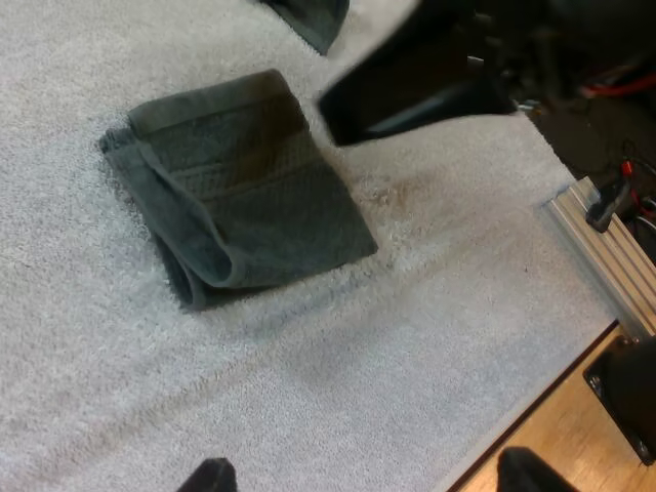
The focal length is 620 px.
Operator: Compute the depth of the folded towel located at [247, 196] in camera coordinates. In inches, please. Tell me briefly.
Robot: 16.6 inches.
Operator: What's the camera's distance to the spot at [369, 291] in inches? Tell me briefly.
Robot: Close to 17.9 inches.
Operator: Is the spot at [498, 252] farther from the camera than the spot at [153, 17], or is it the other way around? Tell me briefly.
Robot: Farther: the spot at [498, 252]
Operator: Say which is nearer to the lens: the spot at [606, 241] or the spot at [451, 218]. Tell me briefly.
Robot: Going with the spot at [451, 218].
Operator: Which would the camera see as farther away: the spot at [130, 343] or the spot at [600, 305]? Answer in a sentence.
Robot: The spot at [600, 305] is farther.
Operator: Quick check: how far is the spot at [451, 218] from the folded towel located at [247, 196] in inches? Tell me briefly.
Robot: Roughly 7.6 inches in a straight line.
